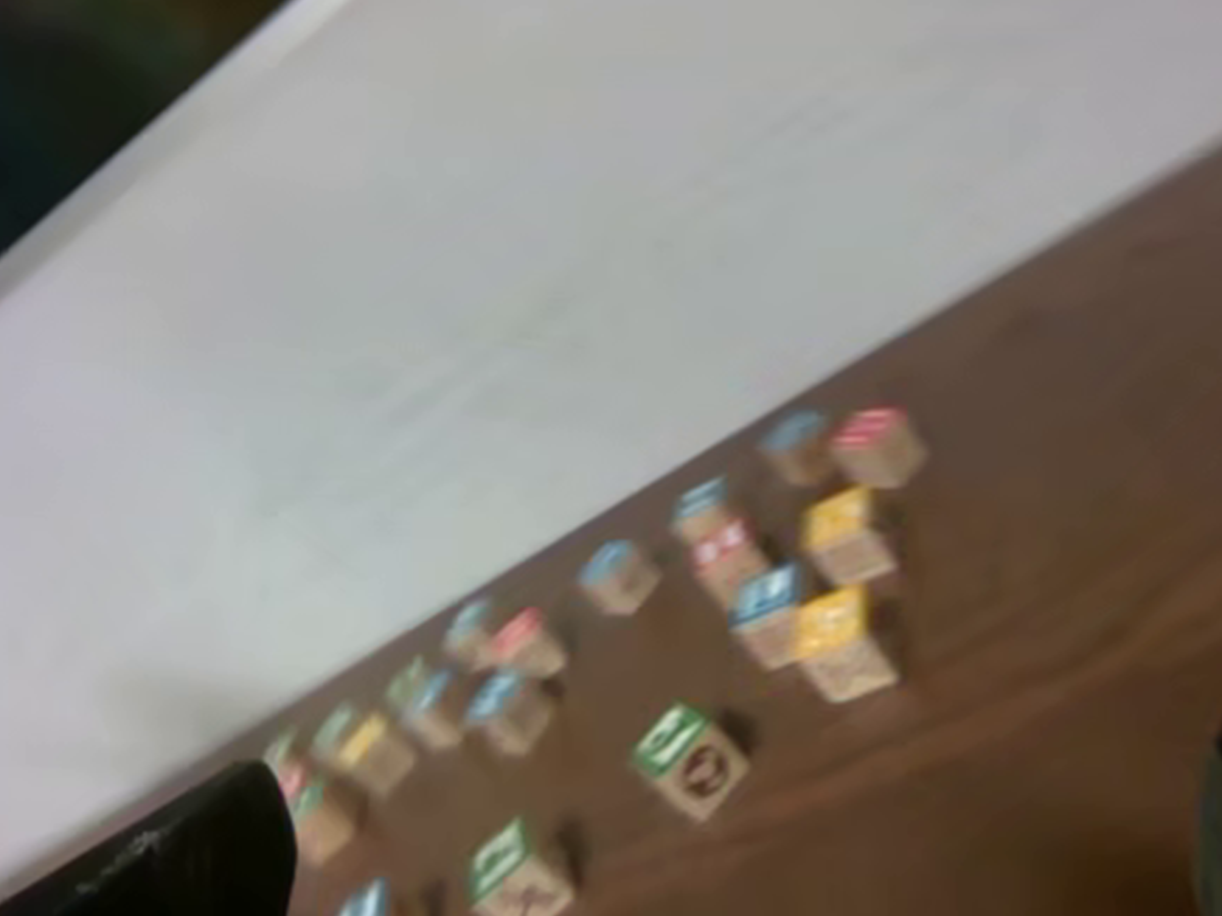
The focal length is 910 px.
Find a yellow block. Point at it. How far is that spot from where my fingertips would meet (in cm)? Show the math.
Where the fingertips would meet: at (717, 814), depth ≈ 9.5 cm
Yellow block: at (830, 625), depth ≈ 35.9 cm
Ahead = object depth - fingertip depth = 35.9 - 9.5 = 26.4 cm
Right of the fingertips ≈ 4.4 cm
Down from the fingertips ≈ 2.2 cm
Total distance = sqrt(ahead^2 + right^2 + down^2) = sqrt(26.4^2 + 4.4^2 + 2.2^2) = 26.9 cm
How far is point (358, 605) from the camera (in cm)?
71.4
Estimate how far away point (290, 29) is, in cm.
51.5
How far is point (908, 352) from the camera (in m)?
0.569
